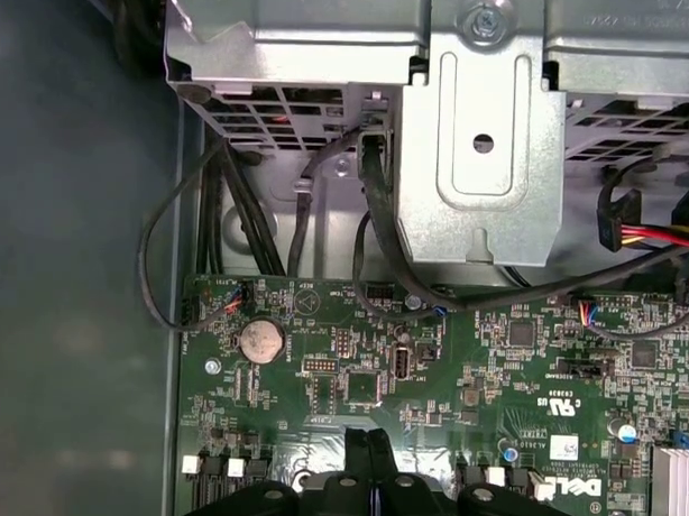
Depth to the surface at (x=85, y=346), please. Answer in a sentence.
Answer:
It's roughly 14.0 centimetres from the lens.
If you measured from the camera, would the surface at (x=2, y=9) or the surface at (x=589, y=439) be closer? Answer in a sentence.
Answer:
The surface at (x=2, y=9) is the nearer one.
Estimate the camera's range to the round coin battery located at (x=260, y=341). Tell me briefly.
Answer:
20.6 centimetres.
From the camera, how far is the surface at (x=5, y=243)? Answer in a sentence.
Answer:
It's about 10.4 centimetres away.
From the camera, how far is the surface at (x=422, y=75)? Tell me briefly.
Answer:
13.4 centimetres from the camera.
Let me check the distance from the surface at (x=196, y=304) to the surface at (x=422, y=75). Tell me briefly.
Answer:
About 14.3 centimetres, straight-line.
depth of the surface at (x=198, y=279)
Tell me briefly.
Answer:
Looks like 21.3 centimetres.
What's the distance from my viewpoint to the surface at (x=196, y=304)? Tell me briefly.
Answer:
Close to 21.0 centimetres.
